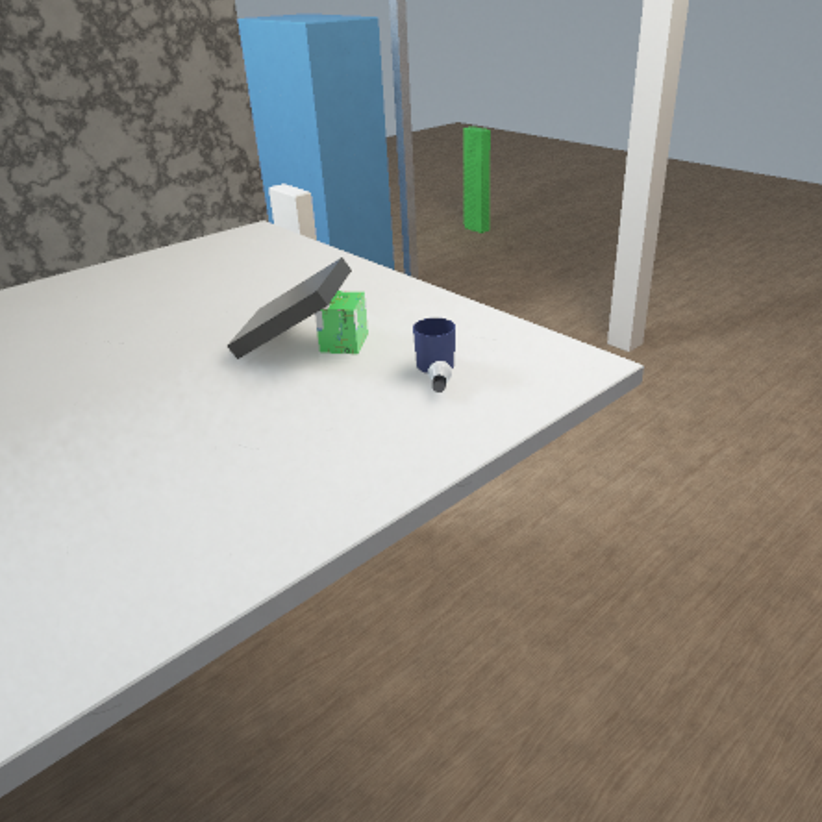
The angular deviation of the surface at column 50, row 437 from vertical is 90 degrees.
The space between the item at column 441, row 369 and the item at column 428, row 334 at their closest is 9 millimeters.
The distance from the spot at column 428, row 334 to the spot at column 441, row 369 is 86 millimeters.
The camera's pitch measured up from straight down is 58 degrees.
